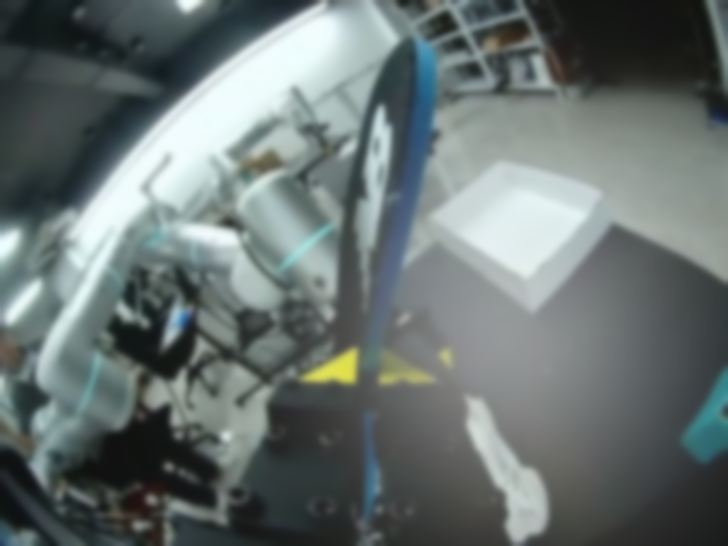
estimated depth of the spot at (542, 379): 0.4 m.
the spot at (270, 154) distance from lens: 3.9 m.
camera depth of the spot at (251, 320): 2.0 m.
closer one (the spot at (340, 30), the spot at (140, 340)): The spot at (140, 340).
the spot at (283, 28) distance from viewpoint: 3.2 m.
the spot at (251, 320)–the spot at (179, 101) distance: 3.6 m.
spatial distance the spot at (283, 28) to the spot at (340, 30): 0.9 m.
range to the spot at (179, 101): 3.3 m.
